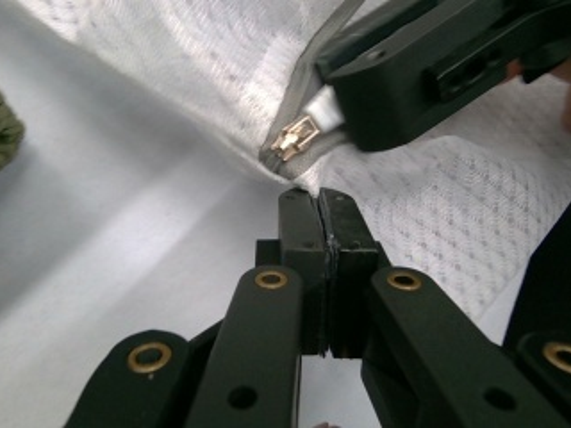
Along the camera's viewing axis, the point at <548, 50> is 9cm out.
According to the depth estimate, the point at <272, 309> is 6cm from the camera.
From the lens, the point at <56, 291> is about 11cm away.
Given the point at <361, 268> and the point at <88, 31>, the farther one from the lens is the point at <88, 31>.
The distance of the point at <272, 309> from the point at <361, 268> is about 2cm.
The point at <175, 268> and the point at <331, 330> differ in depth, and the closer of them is the point at <331, 330>.
